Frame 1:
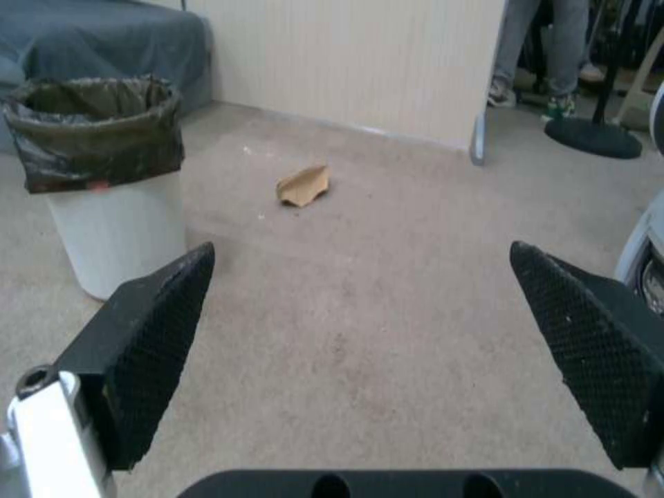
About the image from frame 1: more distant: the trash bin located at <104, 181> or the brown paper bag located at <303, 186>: brown paper bag
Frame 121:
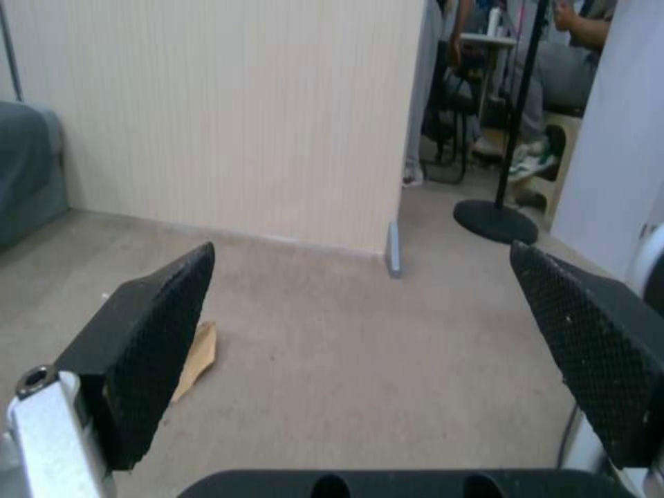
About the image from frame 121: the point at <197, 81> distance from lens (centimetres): 112
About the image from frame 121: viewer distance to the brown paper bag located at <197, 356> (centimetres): 74
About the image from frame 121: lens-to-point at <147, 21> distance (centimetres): 106
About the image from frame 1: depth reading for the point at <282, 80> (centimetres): 154
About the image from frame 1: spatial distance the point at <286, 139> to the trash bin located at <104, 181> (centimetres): 86
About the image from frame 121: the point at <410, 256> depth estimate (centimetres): 130
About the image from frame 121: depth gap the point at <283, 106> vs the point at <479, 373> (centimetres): 30
